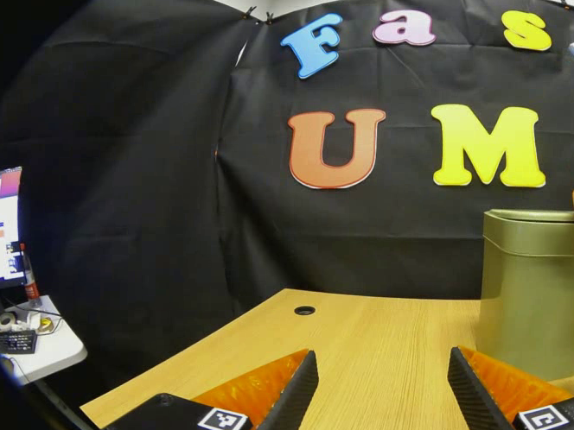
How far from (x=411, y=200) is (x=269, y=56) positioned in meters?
0.867

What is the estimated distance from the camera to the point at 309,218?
858mm

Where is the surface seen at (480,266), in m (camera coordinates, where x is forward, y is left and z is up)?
(0.633, -0.543, -0.164)

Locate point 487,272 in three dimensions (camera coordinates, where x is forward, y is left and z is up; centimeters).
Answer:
(34.2, -31.2, -10.2)

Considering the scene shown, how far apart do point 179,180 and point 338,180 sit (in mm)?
518

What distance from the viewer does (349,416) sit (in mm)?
269

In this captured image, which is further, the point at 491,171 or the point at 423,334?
the point at 491,171

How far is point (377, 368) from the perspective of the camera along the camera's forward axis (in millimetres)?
373

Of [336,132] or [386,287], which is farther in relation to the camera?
[336,132]

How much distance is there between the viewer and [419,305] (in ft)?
1.968

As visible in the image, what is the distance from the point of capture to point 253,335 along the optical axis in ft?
1.781

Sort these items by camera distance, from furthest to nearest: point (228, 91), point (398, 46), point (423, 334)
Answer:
point (228, 91) → point (398, 46) → point (423, 334)

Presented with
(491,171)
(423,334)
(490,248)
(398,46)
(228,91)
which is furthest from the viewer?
(228,91)

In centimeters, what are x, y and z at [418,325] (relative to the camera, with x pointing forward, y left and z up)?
(50.0, -27.1, -27.3)

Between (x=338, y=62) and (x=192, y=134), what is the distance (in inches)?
22.88

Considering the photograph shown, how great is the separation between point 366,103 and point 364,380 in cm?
88.0

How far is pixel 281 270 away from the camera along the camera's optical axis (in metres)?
0.928

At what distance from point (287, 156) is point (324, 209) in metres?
0.241

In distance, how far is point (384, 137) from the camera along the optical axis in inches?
31.53

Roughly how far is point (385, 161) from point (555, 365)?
746mm

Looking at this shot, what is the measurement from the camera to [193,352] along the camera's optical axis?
47.0cm

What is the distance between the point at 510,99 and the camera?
2.035ft

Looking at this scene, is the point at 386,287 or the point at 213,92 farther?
the point at 213,92
